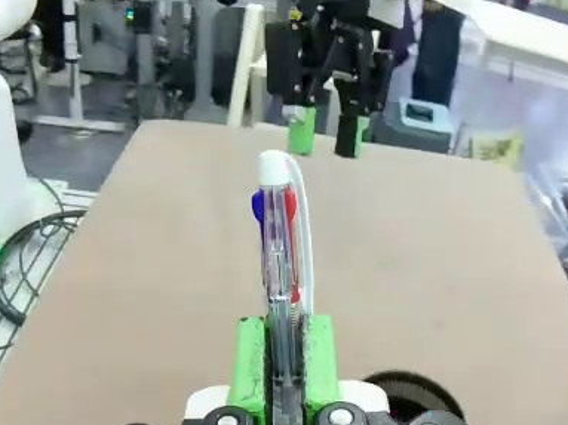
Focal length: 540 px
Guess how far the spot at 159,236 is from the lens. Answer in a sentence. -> From the lens, the spot at 159,236 is about 23.1 inches away.
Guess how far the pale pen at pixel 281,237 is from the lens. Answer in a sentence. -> From the lens, the pale pen at pixel 281,237 is about 5.1 inches away.
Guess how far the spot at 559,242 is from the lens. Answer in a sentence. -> From the lens, the spot at 559,242 is about 74.5 inches away.
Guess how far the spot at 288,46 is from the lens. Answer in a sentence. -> From the lens, the spot at 288,46 is about 15.7 inches away.
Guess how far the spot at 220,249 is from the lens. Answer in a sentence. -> From the lens, the spot at 220,249 is about 22.8 inches away.
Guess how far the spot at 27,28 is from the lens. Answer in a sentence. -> From the lens, the spot at 27,28 is about 79.8 inches away.
